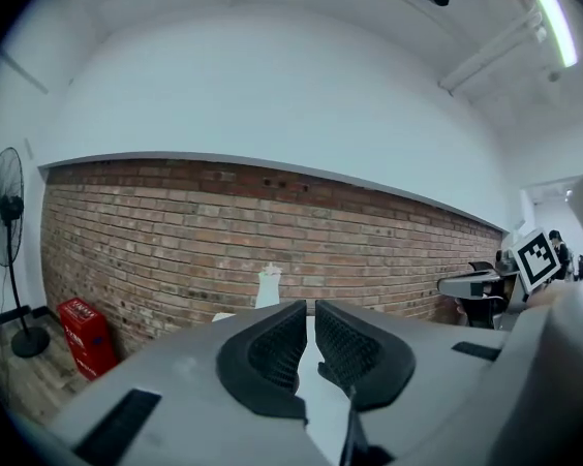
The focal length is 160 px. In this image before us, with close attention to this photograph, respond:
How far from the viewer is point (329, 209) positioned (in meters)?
0.78

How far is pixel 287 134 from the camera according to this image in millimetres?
610

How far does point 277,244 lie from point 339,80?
1.00 m

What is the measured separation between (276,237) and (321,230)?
0.748 ft

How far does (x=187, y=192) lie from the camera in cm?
69.3

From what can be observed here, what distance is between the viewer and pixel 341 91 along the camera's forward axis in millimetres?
646

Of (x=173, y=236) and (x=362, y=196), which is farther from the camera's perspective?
(x=362, y=196)

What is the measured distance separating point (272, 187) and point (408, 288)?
1.06 meters

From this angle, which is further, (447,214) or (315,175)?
(447,214)

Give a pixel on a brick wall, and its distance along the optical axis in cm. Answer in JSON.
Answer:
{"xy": [180, 229], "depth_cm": 68.8}

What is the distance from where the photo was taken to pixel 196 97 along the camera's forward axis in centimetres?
55.1

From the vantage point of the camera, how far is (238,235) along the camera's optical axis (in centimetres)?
72.4

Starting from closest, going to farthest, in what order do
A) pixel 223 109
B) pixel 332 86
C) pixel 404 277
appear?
pixel 223 109
pixel 332 86
pixel 404 277

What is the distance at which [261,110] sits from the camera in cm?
59.3

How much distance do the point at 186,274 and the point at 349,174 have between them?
2.968 feet

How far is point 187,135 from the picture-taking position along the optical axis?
0.55 m

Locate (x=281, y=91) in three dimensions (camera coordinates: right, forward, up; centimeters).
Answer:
(-6.4, 60.3, 69.2)

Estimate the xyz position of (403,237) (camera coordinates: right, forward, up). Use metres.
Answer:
(0.701, 0.841, -0.033)
